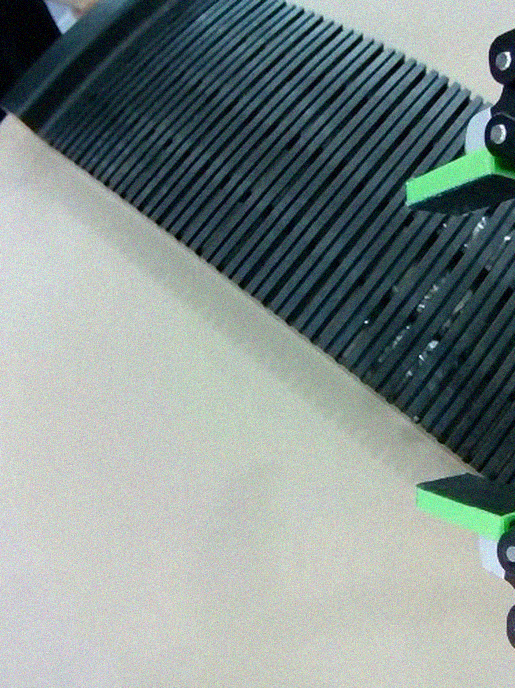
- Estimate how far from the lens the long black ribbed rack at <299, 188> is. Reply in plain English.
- The depth is 10.3 inches.
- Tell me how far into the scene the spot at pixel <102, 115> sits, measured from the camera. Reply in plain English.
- 11.5 inches or so.
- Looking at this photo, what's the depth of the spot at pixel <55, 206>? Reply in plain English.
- Maybe 12.5 inches.
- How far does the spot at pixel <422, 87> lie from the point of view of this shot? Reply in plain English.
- 10.1 inches, roughly.
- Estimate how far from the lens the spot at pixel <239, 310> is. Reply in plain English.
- About 10.9 inches.
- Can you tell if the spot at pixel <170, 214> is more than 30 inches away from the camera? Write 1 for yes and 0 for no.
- 0
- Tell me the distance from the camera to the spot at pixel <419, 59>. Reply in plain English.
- 10.6 inches or so.
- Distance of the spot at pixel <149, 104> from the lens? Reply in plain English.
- Roughly 11.3 inches from the viewpoint.
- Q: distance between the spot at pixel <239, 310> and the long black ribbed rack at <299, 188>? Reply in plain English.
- I get 3.0 inches.
